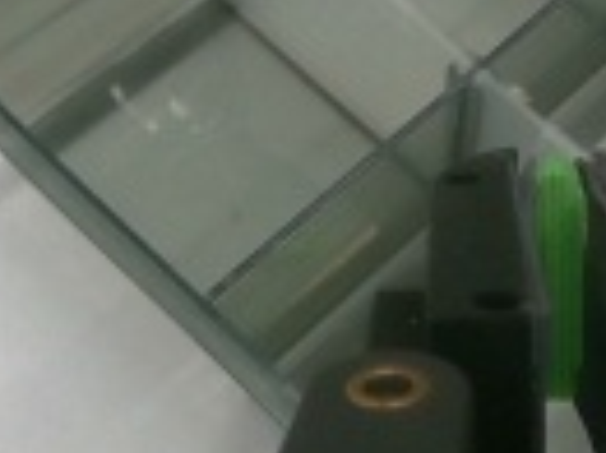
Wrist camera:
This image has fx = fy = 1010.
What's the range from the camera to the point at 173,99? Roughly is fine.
About 19 cm.

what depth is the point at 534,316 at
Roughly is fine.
About 8 cm.

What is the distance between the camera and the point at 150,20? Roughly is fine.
About 19 cm.

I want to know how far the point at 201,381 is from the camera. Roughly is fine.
About 17 cm.

